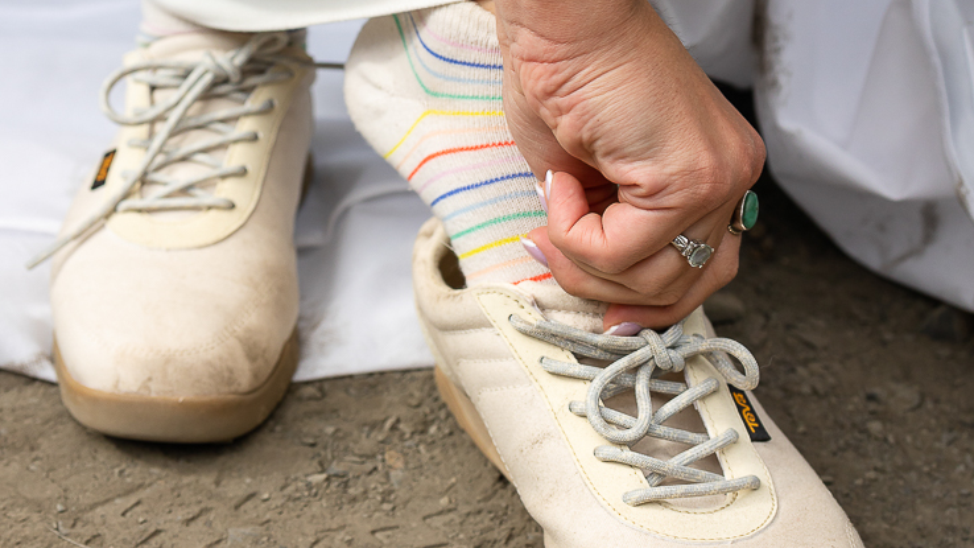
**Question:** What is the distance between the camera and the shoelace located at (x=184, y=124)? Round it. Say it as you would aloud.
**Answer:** twenty-eight inches

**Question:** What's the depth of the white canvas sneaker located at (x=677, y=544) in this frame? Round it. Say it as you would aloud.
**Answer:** twenty-one inches

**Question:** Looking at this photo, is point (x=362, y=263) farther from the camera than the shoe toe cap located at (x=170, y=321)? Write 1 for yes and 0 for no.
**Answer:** 1

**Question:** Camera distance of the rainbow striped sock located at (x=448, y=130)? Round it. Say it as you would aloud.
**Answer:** twenty-five inches

